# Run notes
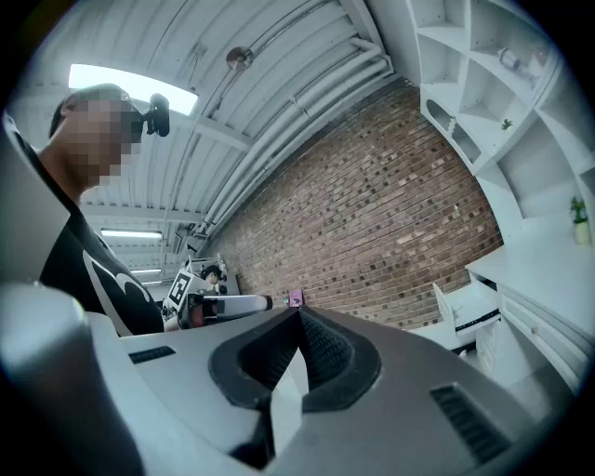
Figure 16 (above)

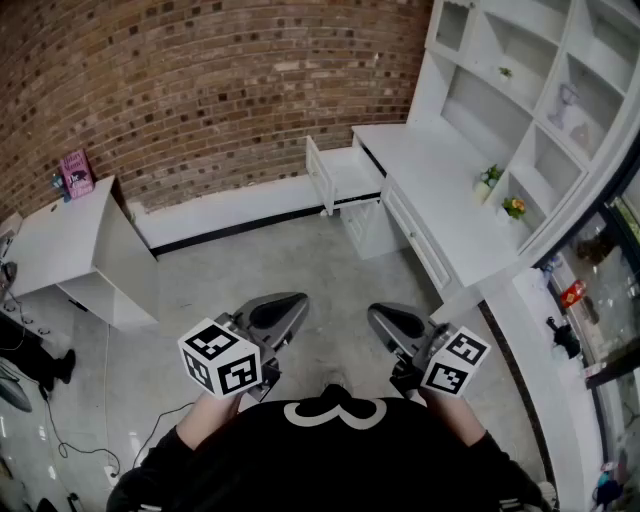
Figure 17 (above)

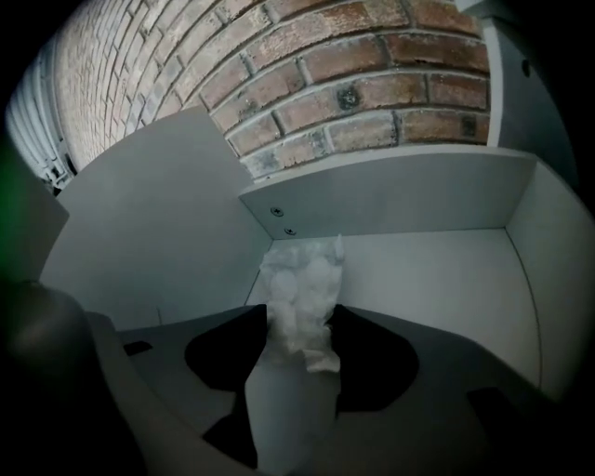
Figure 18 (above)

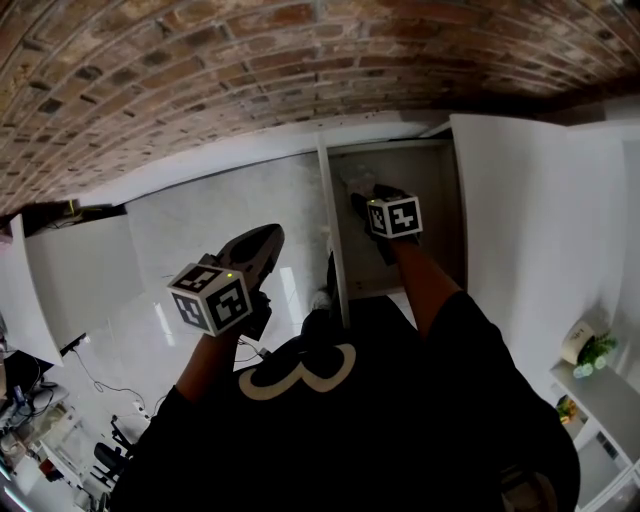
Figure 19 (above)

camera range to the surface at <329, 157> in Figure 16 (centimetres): 135
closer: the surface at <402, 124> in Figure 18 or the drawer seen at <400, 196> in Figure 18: drawer seen at <400, 196> in Figure 18
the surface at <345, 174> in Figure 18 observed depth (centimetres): 9
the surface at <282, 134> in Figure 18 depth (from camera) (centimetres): 22
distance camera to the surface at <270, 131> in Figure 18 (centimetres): 22
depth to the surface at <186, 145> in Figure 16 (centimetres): 133
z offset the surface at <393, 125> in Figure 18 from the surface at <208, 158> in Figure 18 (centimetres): 4
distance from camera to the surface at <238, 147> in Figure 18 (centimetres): 26
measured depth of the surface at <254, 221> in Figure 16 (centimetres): 208
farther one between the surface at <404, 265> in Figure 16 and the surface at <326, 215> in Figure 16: surface at <326, 215> in Figure 16
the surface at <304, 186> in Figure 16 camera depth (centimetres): 153
